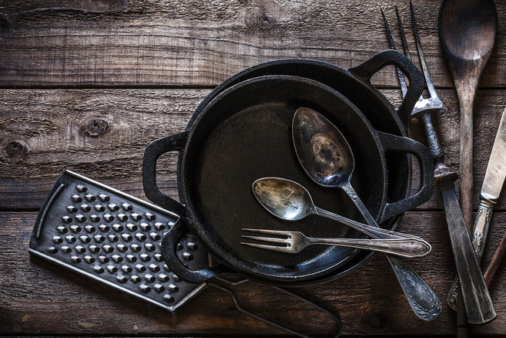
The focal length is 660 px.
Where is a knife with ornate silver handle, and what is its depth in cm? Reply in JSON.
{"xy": [500, 160], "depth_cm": 58.1}
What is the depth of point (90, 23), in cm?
60.3
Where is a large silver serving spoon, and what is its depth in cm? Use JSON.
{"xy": [338, 173], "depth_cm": 55.0}
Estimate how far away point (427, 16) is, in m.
0.60
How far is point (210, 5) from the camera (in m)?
0.60
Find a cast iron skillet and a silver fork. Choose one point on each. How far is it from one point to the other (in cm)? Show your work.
Cast iron skillet: at (264, 152), depth ≈ 55.8 cm
Silver fork: at (364, 244), depth ≈ 50.2 cm
Gap in the image plane ≈ 10.3 cm
Depth gap = 55.8 - 50.2 = 5.6 cm
Distance = sqrt(gap in the image plane^2 + depth gap^2) = sqrt(10.3^2 + 5.6^2) = 11.7 cm
